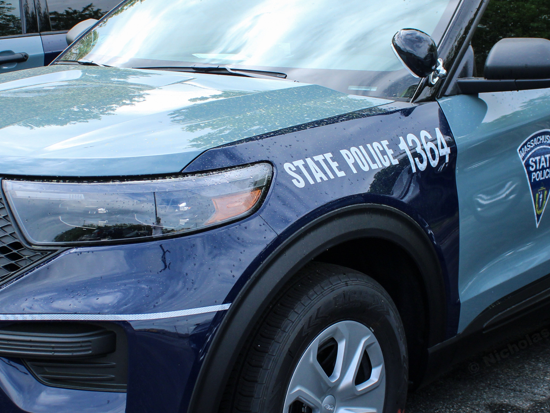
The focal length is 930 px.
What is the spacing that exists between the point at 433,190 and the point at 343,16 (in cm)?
75

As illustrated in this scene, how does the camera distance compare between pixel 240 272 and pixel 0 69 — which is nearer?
pixel 240 272

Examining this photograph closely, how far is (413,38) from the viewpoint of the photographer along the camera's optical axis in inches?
110

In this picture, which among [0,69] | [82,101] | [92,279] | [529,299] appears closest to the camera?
[92,279]

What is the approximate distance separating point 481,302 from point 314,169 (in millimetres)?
945

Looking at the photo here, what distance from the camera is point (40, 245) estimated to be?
2088mm

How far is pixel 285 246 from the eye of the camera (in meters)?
2.26

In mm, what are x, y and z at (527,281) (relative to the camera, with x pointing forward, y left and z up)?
(3225, -870, -258)

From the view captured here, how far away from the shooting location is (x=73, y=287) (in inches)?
81.0

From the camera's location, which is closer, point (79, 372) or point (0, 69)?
point (79, 372)

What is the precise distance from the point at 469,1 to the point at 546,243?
0.90 m

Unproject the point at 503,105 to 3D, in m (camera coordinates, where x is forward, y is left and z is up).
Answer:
(3.07, -0.75, 0.33)

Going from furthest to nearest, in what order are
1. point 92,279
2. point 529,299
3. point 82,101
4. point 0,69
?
point 0,69, point 529,299, point 82,101, point 92,279

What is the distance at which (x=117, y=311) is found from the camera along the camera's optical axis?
204cm

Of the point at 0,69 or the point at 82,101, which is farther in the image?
the point at 0,69

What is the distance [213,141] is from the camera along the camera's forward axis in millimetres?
2260

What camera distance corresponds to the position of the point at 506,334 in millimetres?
3232

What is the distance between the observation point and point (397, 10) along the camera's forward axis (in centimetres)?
310

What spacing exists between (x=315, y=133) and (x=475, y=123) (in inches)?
27.6

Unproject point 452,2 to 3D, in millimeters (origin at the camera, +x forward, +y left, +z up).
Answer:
(3059, -585, 673)

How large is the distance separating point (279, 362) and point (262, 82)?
3.28ft

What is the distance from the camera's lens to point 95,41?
3628 mm

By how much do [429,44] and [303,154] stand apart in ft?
2.25
